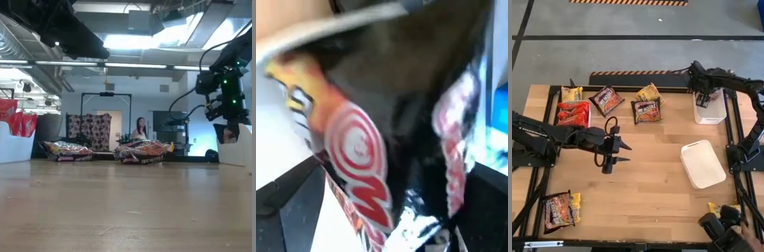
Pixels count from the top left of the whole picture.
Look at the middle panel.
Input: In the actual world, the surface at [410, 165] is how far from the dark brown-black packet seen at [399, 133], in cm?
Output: about 1.0 cm
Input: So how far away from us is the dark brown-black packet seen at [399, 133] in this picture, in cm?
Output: about 6.0 cm
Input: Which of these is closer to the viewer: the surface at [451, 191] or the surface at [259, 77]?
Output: the surface at [451, 191]
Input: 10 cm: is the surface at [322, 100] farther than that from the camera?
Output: no
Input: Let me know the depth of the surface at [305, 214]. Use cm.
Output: about 7.3 cm
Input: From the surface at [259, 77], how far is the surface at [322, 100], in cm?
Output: about 8.1 cm
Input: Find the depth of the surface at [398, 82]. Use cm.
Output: about 6.0 cm
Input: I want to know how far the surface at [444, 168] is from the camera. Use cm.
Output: about 6.5 cm
